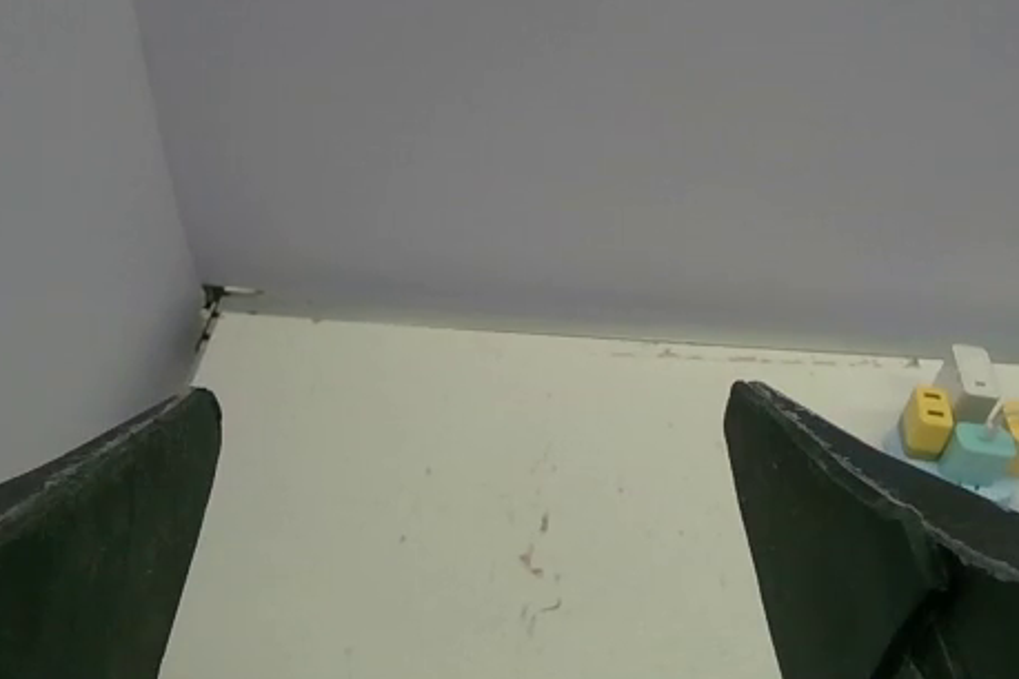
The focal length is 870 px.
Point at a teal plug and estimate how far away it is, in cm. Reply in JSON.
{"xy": [980, 451], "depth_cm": 64.8}
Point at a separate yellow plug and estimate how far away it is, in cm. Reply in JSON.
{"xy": [924, 429], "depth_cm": 66.9}
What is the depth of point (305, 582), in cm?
61.3
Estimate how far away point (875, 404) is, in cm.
76.5
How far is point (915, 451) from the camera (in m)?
0.69
